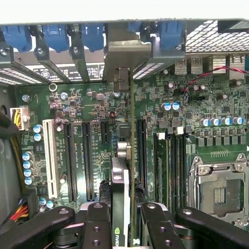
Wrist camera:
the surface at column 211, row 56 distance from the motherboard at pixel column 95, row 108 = 13.4 cm
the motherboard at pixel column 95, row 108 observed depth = 23.1 cm
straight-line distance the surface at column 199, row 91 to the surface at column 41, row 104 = 18.1 cm
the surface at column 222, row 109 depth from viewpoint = 25.0 cm
